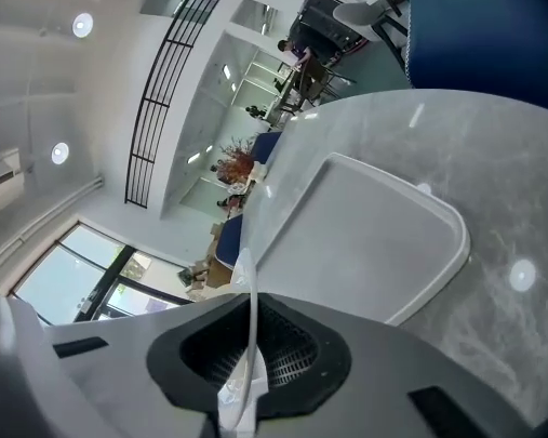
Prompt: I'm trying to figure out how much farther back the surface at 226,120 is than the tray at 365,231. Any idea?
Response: around 15.8 ft

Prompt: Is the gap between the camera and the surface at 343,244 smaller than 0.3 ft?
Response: no

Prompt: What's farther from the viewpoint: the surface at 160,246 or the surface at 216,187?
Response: the surface at 216,187

